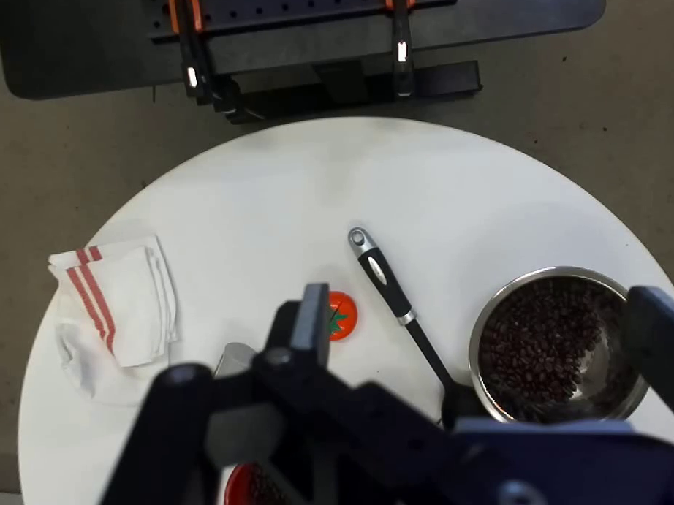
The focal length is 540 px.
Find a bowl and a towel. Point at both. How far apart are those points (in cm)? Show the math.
Bowl: pixel (604, 386), depth ≈ 59.1 cm
Towel: pixel (114, 317), depth ≈ 65.6 cm
Gap in the image plane ≈ 57.6 cm
Depth gap = 65.6 - 59.1 = 6.5 cm
Distance = √(gap in the image plane² + depth gap²) = √(57.6² + 6.5²) = 58.0 cm
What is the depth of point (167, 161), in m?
1.435
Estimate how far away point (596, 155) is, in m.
1.318
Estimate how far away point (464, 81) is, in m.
1.178
